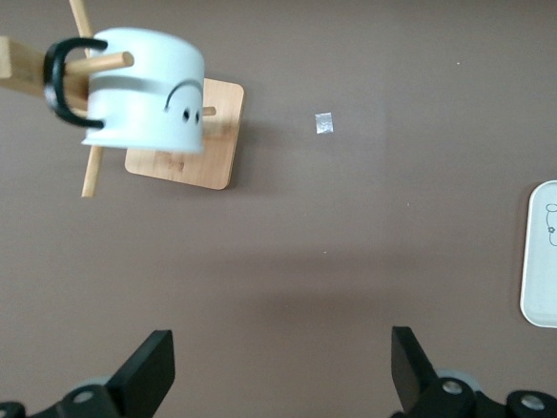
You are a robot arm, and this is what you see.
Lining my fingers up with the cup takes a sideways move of 0.113 m to the left.
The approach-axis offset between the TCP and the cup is 0.124 m.
